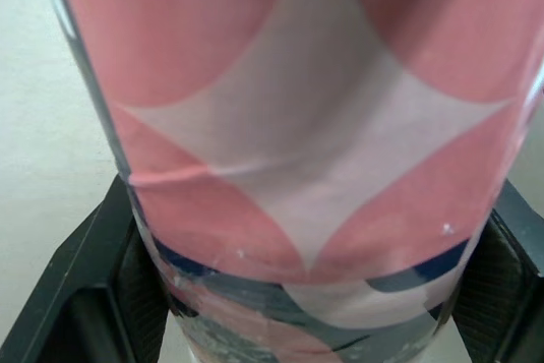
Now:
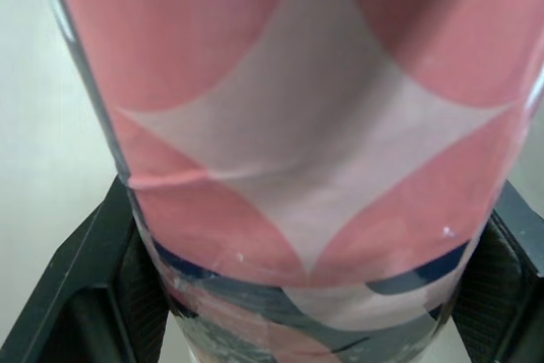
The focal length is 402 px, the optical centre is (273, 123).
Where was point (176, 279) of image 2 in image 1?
on the gripper
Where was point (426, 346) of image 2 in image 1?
on the gripper
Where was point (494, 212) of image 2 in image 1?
on the gripper
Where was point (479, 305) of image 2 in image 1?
on the gripper
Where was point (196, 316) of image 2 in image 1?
on the gripper
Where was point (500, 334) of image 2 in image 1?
on the gripper
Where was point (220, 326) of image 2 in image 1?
on the gripper
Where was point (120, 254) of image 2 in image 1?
on the gripper
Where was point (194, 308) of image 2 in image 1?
on the gripper
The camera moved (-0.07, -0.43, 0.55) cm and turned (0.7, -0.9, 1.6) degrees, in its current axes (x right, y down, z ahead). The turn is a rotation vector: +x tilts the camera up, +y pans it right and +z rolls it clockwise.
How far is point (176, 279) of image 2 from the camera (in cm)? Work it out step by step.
Same point in image 1: it moves with the camera, so can't triangulate
Depth ≈ 6.2 cm
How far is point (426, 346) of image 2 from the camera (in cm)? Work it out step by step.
Same point in image 1: it moves with the camera, so can't triangulate
Depth ≈ 7.1 cm
